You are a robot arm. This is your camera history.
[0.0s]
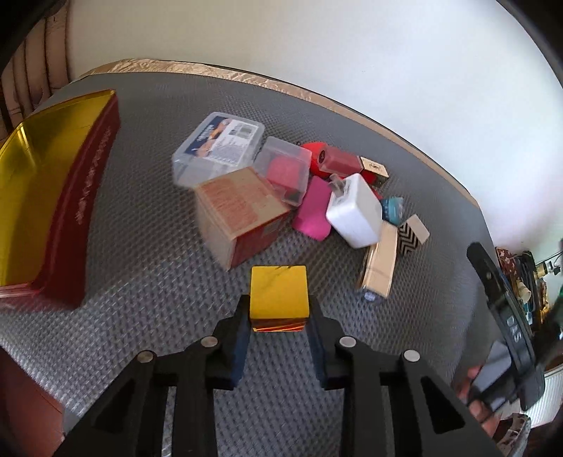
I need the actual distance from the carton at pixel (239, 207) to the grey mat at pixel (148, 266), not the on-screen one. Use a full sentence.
The grey mat at pixel (148, 266) lies at a distance from the carton at pixel (239, 207) of about 7.9cm.
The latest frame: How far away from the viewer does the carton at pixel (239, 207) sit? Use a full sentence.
The picture puts the carton at pixel (239, 207) at a depth of 12.4cm.
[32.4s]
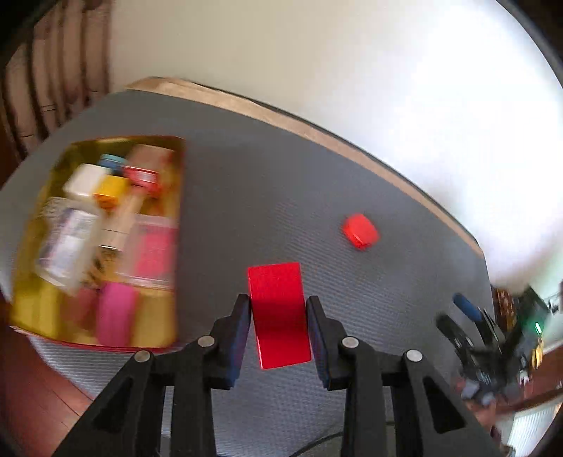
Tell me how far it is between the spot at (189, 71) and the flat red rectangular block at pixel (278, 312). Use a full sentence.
The real-world distance between the spot at (189, 71) and the flat red rectangular block at pixel (278, 312) is approximately 61.9cm.
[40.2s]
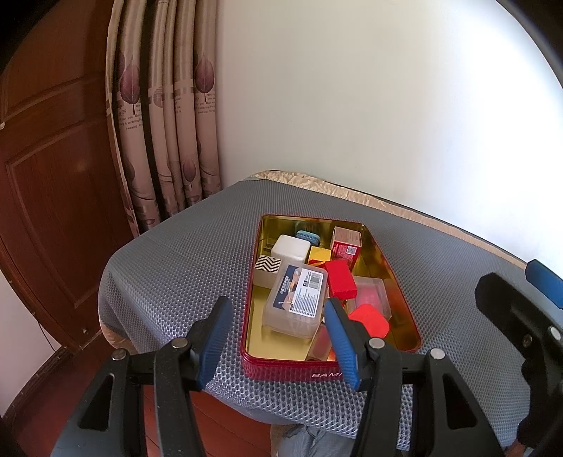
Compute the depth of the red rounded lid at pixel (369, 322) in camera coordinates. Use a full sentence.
The red rounded lid at pixel (369, 322) is at a depth of 20.2cm.
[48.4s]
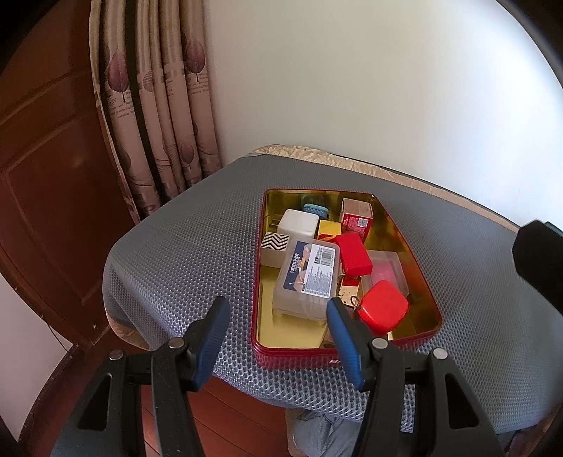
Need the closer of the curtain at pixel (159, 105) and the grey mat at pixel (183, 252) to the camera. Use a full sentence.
Of the curtain at pixel (159, 105) and the grey mat at pixel (183, 252), nearest the camera position is the grey mat.
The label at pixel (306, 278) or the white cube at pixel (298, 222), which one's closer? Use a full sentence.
In the depth comparison of the white cube at pixel (298, 222) and the label at pixel (306, 278), the closer one is the label.
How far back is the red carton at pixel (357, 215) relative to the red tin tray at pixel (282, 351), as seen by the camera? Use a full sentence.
The distance from the camera to the red carton at pixel (357, 215) exceeds that to the red tin tray at pixel (282, 351) by 13.8cm.
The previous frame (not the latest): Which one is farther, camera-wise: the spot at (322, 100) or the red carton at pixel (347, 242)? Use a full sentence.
As for the spot at (322, 100) and the red carton at pixel (347, 242), the farther away is the spot at (322, 100).
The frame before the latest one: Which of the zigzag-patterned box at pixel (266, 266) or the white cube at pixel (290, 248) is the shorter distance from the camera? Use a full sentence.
Comparing the zigzag-patterned box at pixel (266, 266) and the white cube at pixel (290, 248), the smaller distance from the camera belongs to the zigzag-patterned box.
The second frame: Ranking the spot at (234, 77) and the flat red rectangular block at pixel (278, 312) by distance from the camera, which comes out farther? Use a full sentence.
Of the two, the spot at (234, 77) and the flat red rectangular block at pixel (278, 312), the farther is the spot at (234, 77).
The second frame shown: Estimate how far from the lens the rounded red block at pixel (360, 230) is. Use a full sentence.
The distance between the camera and the rounded red block at pixel (360, 230) comes out to 28.2cm.
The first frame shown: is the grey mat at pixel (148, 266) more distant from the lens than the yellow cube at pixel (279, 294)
yes
